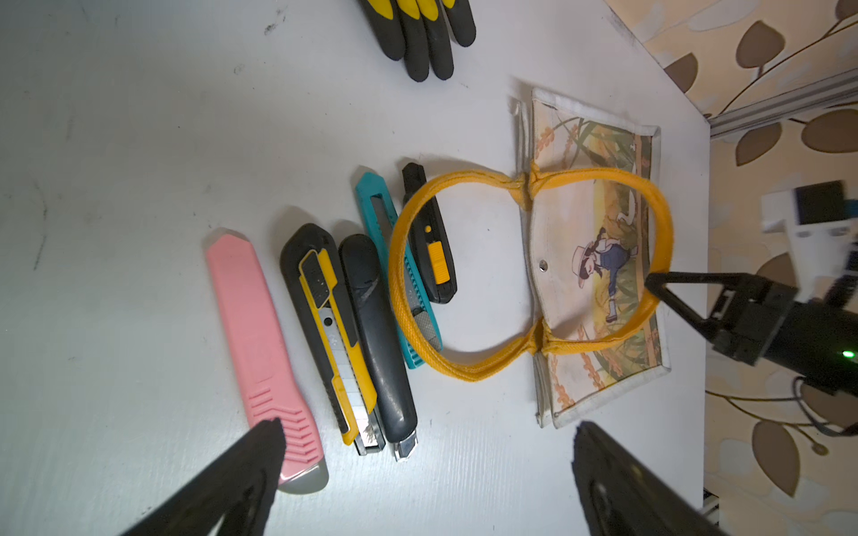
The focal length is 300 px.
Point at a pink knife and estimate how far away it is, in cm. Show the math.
Pixel: (260, 342)
Endpoints: (218, 239), (306, 493)
Span in pixels = √((306 - 218)² + (493 - 239)²) = 269 px
True span ≈ 15.4 cm
Distance from the camera = focal length × true span / span in pixels = 300 × 15.4 / 269 = 17.2 cm
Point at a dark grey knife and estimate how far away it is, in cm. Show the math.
Pixel: (376, 333)
Endpoints: (355, 234), (405, 458)
Span in pixels = √((405 - 355)² + (458 - 234)²) = 230 px
True span ≈ 16.2 cm
Distance from the camera = focal length × true span / span in pixels = 300 × 16.2 / 230 = 21.1 cm
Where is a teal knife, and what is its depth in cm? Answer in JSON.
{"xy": [378, 217], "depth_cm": 22.4}
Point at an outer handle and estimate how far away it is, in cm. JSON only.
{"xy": [394, 260], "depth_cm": 21.7}
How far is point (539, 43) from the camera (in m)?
0.339
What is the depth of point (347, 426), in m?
0.196
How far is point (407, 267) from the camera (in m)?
0.231
